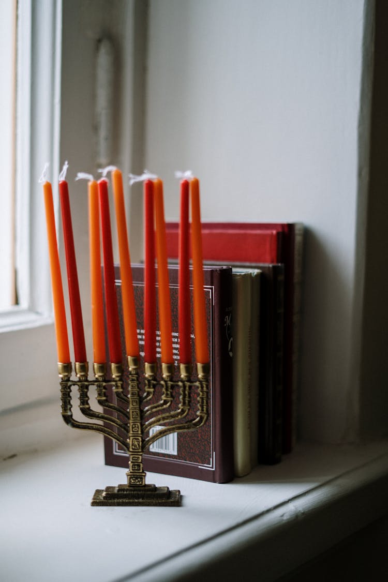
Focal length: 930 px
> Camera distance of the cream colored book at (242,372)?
approx. 728 mm
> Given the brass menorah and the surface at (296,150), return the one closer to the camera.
the brass menorah
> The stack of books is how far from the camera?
approx. 723 mm
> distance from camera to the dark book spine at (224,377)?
approx. 712 mm
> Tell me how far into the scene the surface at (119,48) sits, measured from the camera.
approx. 875 mm
